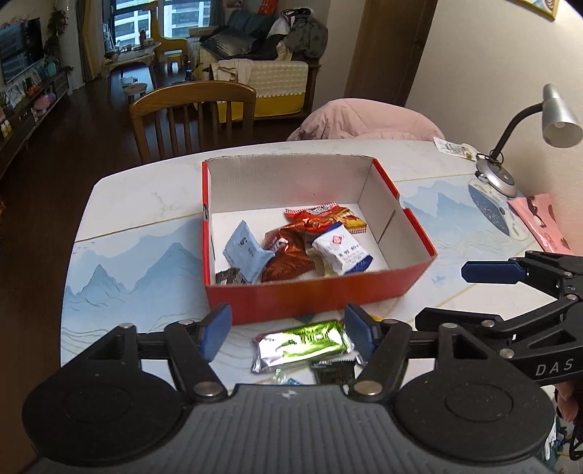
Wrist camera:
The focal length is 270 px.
What's the z-distance of the red cardboard box at (310, 292) from the camera (inches)?
11.3 inches
How far is the desk lamp at (499, 175) from the pink jacket at (364, 120) (inches)?
19.4 inches
How far into the scene is the wooden chair at (193, 93), counting from the camera (inches)?
31.1 inches
Does the surface at (457, 274) sit beyond the 10 inches mark from the camera?
yes
What distance separates the desk lamp at (499, 175) from the camera (inches)?
26.3 inches
How far does the camera sit from the green foil packet at (302, 341) (inches)?
12.2 inches
depth check: the surface at (310, 232) vs the table at (146, 204), which is farther
the table at (146, 204)
